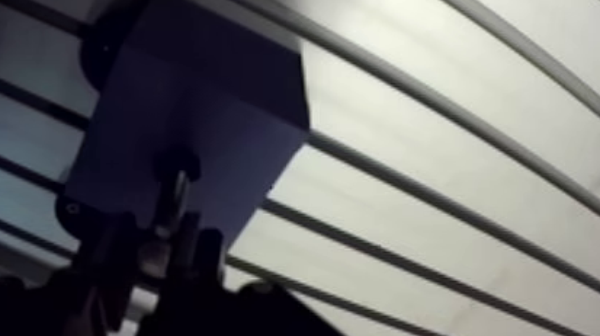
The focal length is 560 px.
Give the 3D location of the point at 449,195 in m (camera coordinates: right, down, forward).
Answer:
(0.086, 0.016, 0.312)

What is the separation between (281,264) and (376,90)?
0.127 metres

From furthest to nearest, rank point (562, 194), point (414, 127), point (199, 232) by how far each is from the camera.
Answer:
point (562, 194) > point (414, 127) > point (199, 232)

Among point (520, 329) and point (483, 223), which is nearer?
point (483, 223)

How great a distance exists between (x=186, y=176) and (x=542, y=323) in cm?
32.1

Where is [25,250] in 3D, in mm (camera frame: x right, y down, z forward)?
(-181, 55, 334)

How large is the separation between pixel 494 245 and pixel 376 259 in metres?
0.076

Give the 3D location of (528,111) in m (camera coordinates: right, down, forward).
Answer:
(0.123, -0.030, 0.280)

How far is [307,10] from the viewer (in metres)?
0.247

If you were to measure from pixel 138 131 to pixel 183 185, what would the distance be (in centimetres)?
2.7

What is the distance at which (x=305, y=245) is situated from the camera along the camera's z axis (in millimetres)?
330

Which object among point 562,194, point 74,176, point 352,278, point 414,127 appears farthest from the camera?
point 352,278

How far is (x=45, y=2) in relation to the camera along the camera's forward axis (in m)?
0.237

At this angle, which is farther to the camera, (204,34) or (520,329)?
(520,329)

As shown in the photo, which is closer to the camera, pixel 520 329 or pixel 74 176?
pixel 74 176

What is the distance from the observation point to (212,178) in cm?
21.4

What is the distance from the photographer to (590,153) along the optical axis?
297 mm

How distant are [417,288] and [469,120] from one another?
124 mm

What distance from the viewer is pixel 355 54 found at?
0.267m

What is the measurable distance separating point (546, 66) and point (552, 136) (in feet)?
0.134

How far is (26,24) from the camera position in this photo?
0.243 meters

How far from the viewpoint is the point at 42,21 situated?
24.4 cm

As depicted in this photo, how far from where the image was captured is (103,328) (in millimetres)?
130
